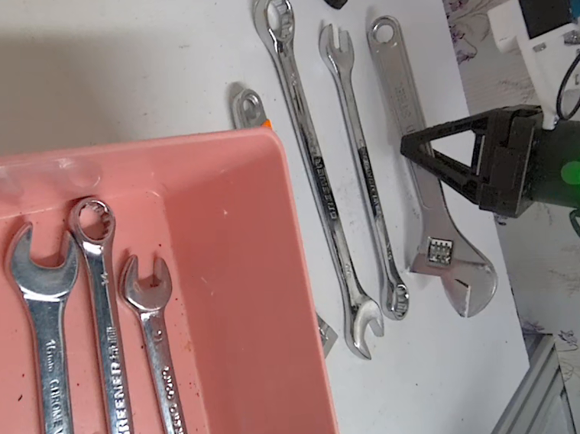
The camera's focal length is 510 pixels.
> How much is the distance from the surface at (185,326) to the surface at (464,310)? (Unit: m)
0.315 m
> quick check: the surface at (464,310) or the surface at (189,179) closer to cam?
the surface at (189,179)
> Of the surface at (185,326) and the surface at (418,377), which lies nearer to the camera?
the surface at (185,326)
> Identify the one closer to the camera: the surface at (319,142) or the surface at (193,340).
the surface at (193,340)
